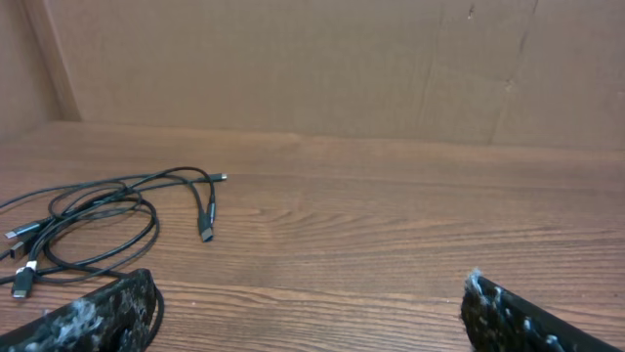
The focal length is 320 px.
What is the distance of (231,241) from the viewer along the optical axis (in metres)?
0.35

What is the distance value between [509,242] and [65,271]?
1.554ft

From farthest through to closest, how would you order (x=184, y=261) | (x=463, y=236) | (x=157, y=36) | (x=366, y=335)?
(x=157, y=36) > (x=463, y=236) > (x=184, y=261) > (x=366, y=335)

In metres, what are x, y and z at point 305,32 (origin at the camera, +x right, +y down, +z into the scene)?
(-0.014, -0.244, 0.536)

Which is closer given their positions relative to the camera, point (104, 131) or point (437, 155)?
point (437, 155)

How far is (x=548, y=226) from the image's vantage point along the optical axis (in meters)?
0.39

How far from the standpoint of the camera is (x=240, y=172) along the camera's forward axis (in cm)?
48.7

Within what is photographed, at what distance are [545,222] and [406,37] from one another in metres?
0.35

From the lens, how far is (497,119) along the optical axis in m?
0.59

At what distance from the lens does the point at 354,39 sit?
1.761 feet

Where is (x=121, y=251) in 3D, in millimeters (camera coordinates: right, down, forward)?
(-203, 79, 333)

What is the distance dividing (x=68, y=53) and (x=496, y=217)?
2.505ft

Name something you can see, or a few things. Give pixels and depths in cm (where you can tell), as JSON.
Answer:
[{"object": "brown cardboard wall", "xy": [322, 67], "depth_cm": 56.2}, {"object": "cables", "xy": [107, 220]}]

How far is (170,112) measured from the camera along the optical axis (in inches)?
24.47

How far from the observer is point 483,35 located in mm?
523

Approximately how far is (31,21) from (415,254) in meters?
0.74

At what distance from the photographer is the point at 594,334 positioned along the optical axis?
0.875 ft

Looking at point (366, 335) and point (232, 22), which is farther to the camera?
point (232, 22)
